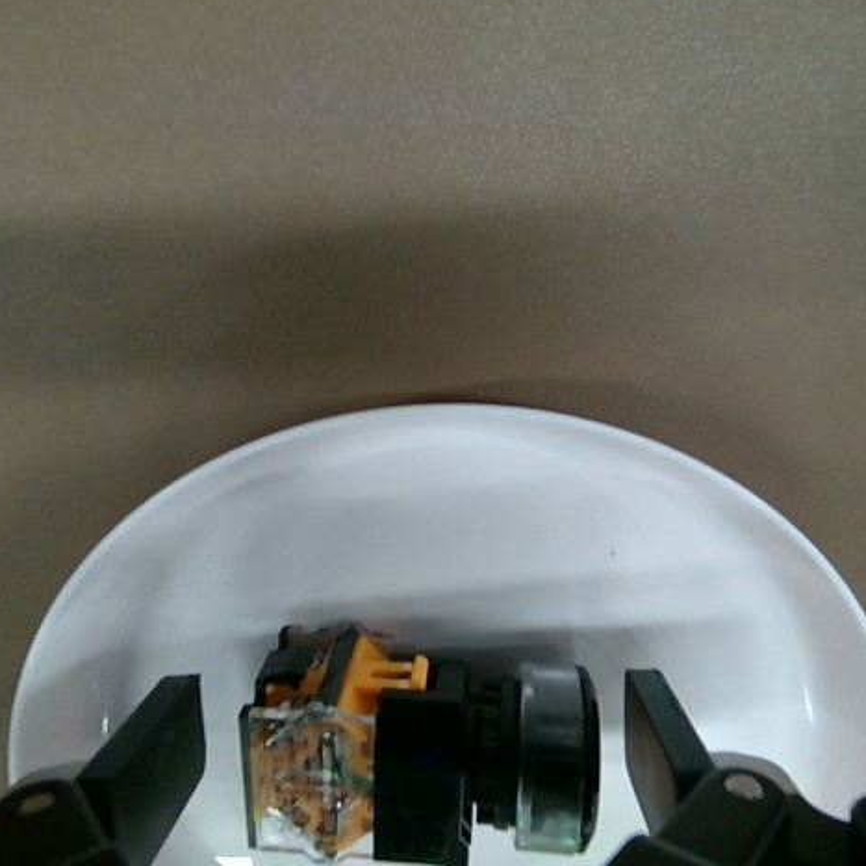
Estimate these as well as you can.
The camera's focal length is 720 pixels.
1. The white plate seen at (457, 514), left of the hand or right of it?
Right.
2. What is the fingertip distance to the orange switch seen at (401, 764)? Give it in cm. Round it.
3 centimetres.
